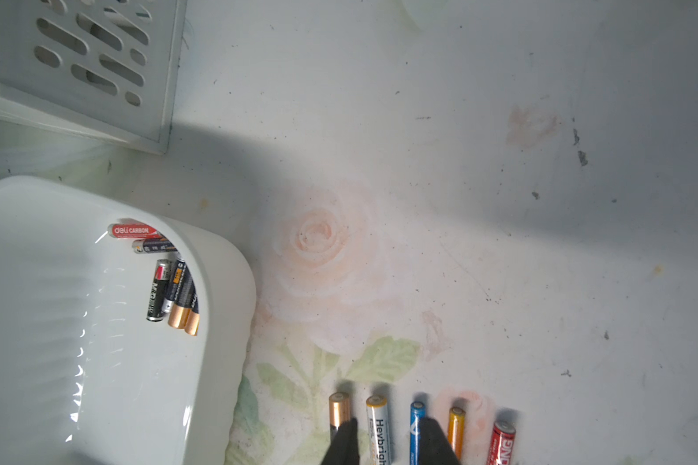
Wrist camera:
* **fingertip distance (the slim black-and-red battery at [161, 273]):** 20.3 cm
* **lens-to-small red battery at [502, 444] distance:** 18.4 cm
* **horizontal and vertical end effector correction for the small red battery at [502, 444]:** 7.5 cm right and 9.0 cm down
